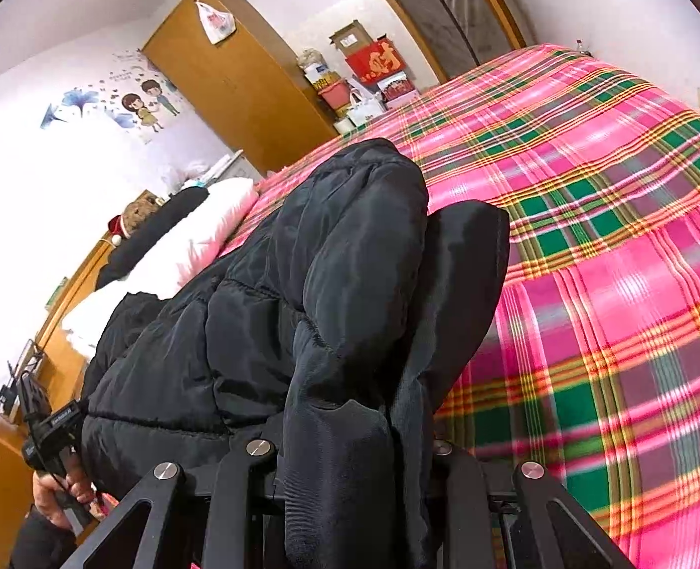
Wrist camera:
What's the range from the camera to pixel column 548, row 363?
23.1 centimetres
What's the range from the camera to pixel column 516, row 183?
40.1 centimetres
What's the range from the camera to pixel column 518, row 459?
19.4 centimetres
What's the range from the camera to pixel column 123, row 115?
145.0 centimetres
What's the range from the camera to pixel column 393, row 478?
6.1 centimetres
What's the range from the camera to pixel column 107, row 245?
120.8 centimetres
